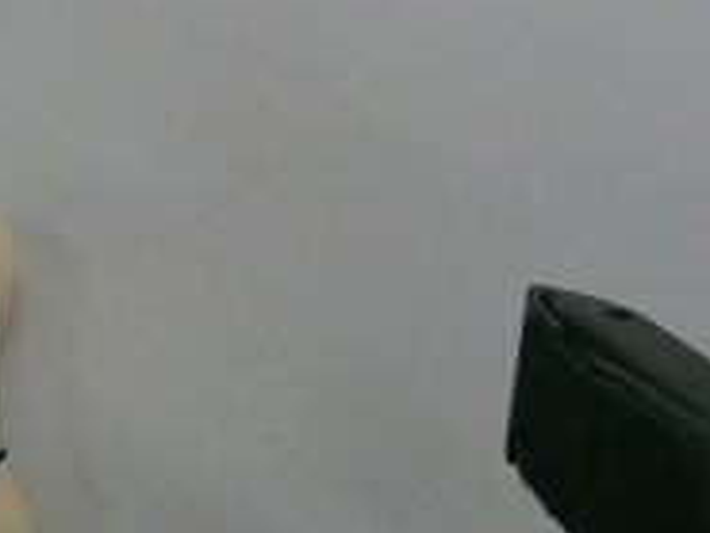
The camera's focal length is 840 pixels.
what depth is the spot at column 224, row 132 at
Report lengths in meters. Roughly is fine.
0.22 meters
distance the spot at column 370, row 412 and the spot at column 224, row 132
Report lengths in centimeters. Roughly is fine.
8 centimeters
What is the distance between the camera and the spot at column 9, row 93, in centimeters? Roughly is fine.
21 centimeters
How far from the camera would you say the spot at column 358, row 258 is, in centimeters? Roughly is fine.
21 centimeters
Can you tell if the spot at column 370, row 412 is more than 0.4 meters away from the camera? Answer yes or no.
no
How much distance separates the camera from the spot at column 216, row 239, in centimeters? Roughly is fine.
21 centimeters
